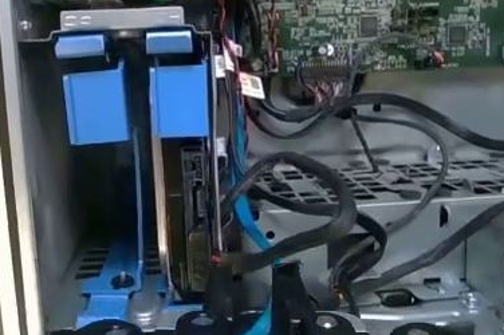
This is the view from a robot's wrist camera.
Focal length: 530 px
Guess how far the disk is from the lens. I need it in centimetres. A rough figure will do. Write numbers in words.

Twenty-one centimetres.

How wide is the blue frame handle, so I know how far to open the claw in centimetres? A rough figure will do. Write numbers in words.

Two centimetres.

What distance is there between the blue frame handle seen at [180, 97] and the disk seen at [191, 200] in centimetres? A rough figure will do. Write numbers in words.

Four centimetres.

